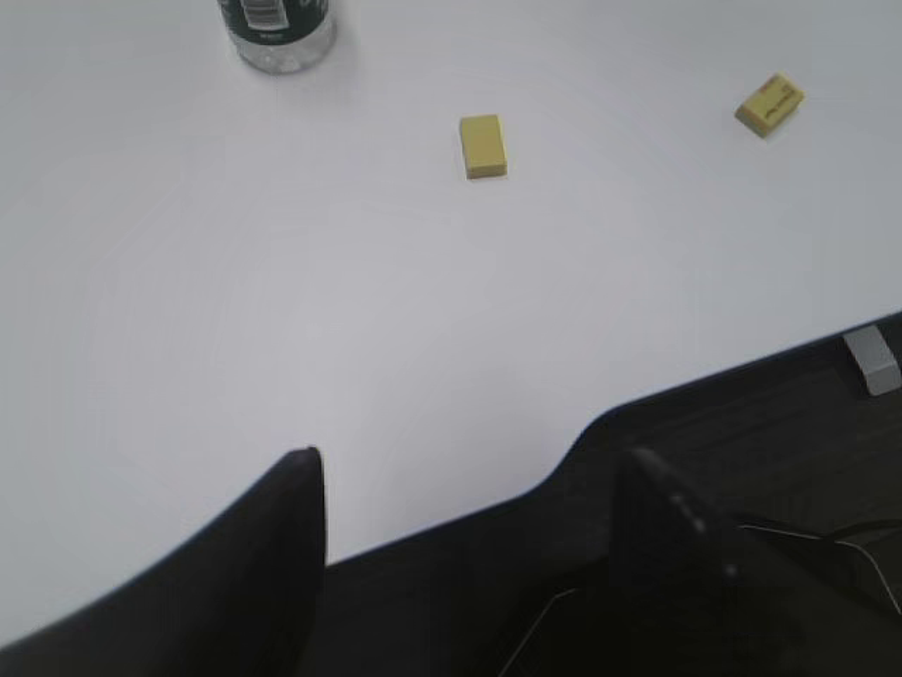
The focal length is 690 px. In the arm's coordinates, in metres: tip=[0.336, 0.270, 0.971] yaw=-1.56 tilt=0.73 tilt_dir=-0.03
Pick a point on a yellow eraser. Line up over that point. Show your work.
Yellow eraser: at (481, 133)
Going straight down, the gripper lands at: (431, 570)
Gap right in the image ≈ 0.019 m
Gap up in the image ≈ 0.214 m
Image right, in the arm's axes = (cos(yaw), sin(yaw)) = (cos(-1.56), sin(-1.56)) = (0.011, -1.000)
Image up, in the arm's axes = (-sin(yaw), cos(yaw)) = (1.000, 0.011)
Move = gap right * image right + gap up * image up = 0.019 * (0.011, -1.000) + 0.214 * (1.000, 0.011) = (0.214, -0.017) m
New position = tip + move = (0.336, 0.270) + (0.214, -0.017) = (0.550, 0.253) m
Distance to move = sqrt(0.214^2 + (-0.017)^2) = 0.215 m
Lined up already (within 0.02 m)? 0.215 >= 0.02, so no
